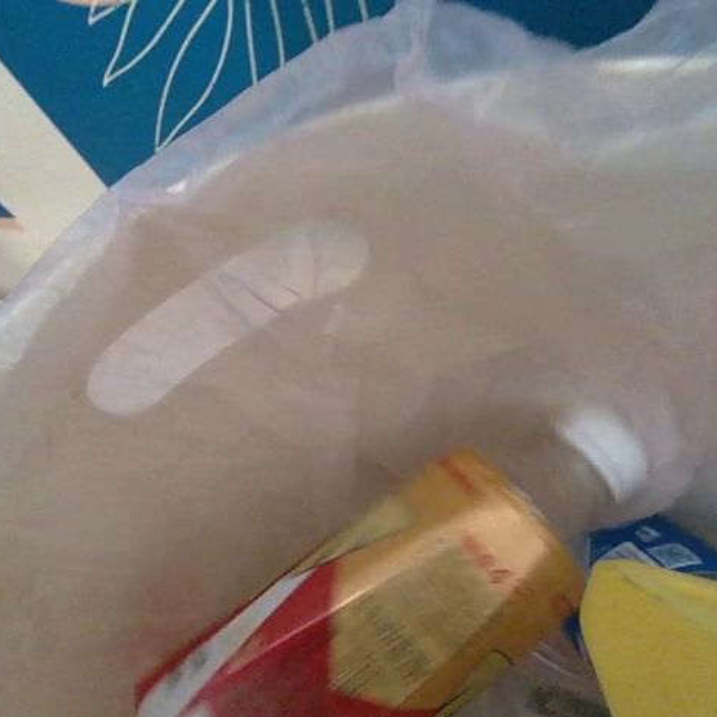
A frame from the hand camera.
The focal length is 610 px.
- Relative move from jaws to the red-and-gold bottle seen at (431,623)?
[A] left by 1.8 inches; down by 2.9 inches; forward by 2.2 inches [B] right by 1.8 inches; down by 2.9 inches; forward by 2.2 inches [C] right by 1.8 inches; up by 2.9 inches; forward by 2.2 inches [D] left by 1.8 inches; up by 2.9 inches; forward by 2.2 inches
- [B]
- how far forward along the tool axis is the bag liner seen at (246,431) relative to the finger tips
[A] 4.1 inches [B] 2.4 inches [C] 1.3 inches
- [A]
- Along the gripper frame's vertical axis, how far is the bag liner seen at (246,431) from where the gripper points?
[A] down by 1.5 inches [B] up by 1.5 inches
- [A]
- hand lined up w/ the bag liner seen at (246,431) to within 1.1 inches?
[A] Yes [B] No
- [B]
